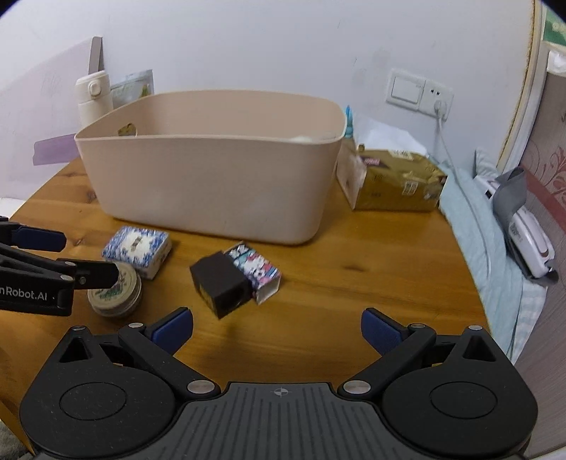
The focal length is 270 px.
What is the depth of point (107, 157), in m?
0.206
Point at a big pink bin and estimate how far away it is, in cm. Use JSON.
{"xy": [211, 162], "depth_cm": 19.9}
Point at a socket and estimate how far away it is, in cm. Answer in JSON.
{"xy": [435, 91], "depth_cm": 47.7}
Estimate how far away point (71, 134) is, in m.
0.557
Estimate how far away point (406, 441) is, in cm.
3.8
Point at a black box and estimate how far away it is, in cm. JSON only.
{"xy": [225, 288], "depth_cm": 19.4}
